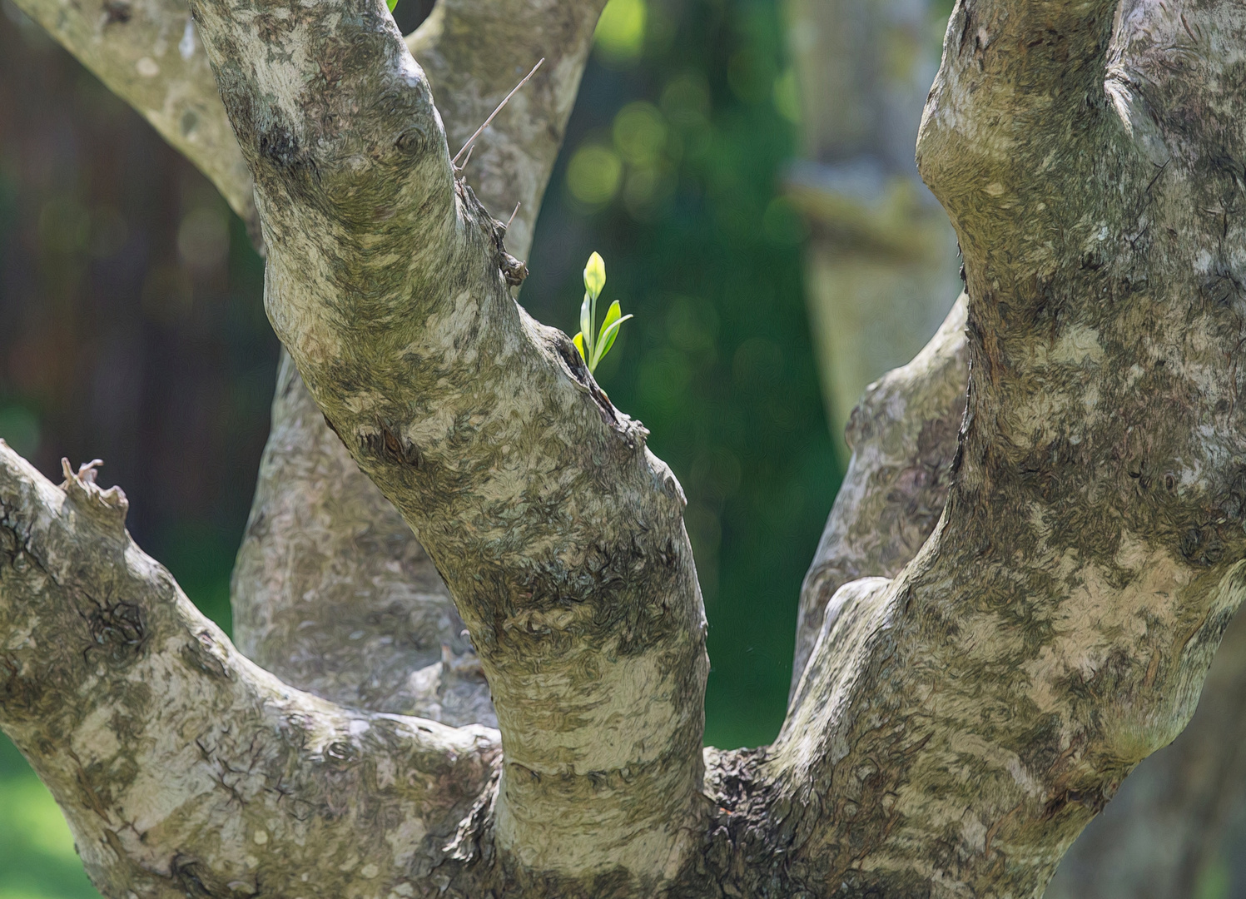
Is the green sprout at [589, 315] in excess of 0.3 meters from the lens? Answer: Yes
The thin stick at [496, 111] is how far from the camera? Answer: The depth is 61.9 centimeters.
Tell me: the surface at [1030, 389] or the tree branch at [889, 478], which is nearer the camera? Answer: The surface at [1030, 389] sits closer.
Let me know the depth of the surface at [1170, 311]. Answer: 66.3 centimeters or so.
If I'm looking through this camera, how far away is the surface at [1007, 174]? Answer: About 63.2 centimeters.
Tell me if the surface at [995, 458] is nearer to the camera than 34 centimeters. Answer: No
